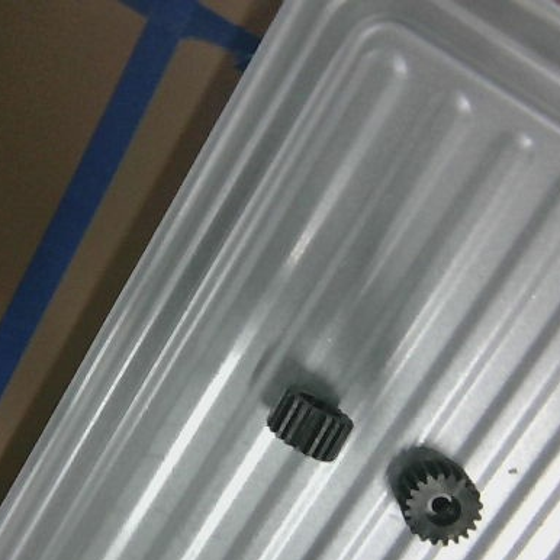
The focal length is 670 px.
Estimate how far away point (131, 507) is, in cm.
19.9
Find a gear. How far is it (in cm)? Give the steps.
Position in the image: (440, 501)
Edge pixels: (413, 449), (458, 538)
Apparent span = sqrt((458 - 413)^2 + (538 - 449)^2) = 100 px
Physical span ≈ 2.6 cm
Distance = focal length * physical span / apparent span = 670 * 2.6 / 100 = 17.4 cm
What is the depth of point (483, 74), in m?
0.176
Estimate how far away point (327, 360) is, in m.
0.190
